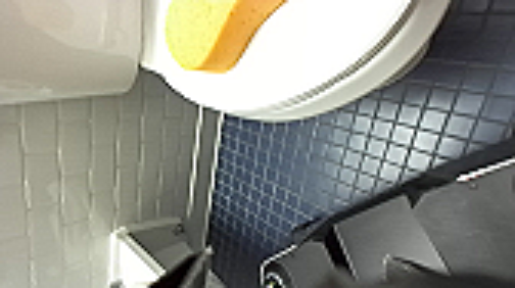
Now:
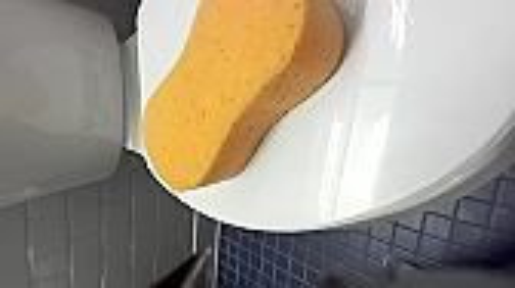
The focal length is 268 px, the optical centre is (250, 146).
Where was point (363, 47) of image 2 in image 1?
out of view
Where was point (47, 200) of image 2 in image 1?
[73, 109]
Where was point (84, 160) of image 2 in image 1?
[108, 69]
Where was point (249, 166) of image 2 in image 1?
[240, 62]
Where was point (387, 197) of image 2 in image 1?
[329, 70]
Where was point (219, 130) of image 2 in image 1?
[220, 18]
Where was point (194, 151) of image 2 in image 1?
[201, 37]
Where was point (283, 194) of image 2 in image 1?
[263, 79]
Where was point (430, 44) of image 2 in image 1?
out of view
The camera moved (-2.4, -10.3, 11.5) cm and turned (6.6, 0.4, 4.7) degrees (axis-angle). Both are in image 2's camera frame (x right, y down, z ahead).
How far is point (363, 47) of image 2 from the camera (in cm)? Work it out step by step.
Same point in image 1: out of view, so can't triangulate
Depth ~ 21.7 cm
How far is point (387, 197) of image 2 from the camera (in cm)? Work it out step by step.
Same point in image 1: (329, 70)
Lens distortion: small
With the camera's turn undone = (329, 70) rotated by (-6.6, -0.4, -4.7) degrees = (320, 97)
Parallax in y = 97 - 197 = -100 px
Pixels from centre = 97 - 146 = -49 px
Depth = (focal length * move down - pixels from centre * move ahead) / parallax = (268 * (-10.3) - (-49) * 11.5) / (-100) = (-2760.4 - (-563.5)) / (-100) = -2196.9 / (-100) = 22.0 cm
